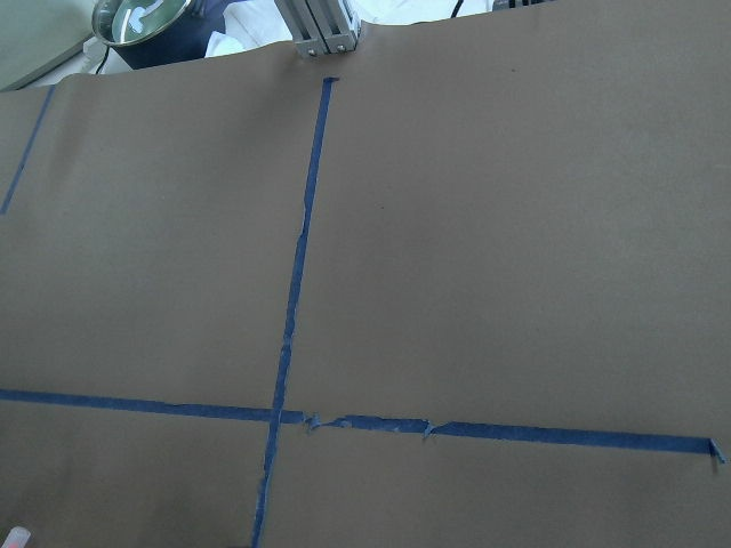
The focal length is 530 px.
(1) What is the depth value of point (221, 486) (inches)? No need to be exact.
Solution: Depth: 16in.
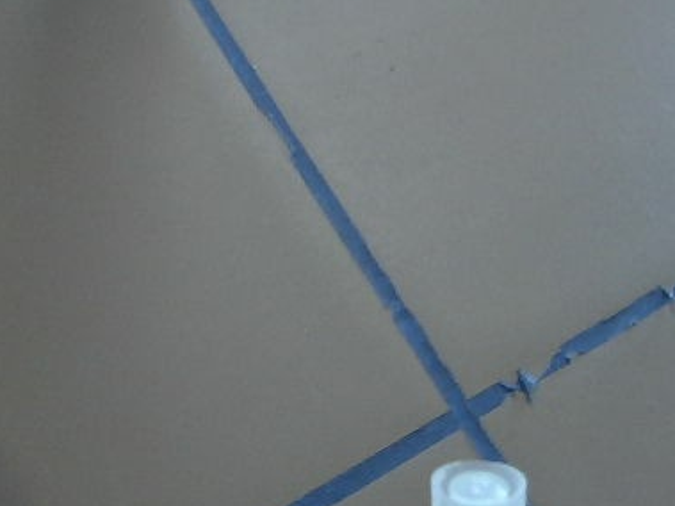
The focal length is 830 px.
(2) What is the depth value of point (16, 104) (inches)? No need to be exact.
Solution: Depth: 18in.
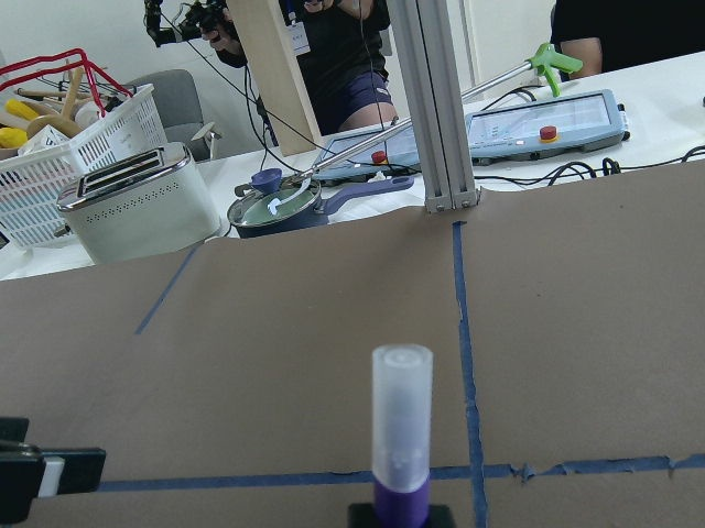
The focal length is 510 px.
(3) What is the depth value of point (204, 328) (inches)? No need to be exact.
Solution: Depth: 24in.
